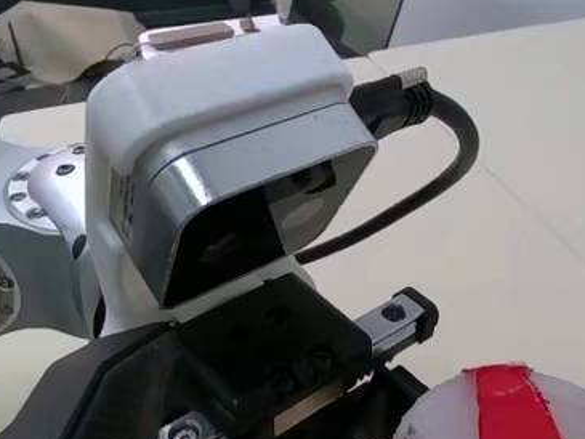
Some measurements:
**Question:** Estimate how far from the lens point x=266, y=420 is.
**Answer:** 5.3in

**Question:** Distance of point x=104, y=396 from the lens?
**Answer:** 2.9in

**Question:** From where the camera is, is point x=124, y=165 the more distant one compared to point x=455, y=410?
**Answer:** Yes

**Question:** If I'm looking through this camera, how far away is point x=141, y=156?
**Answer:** 4.2in

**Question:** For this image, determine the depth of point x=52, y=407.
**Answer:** 2.7in

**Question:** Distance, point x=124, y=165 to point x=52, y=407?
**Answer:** 1.9in

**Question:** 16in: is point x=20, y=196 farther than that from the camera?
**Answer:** No

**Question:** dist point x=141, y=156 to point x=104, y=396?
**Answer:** 1.8in

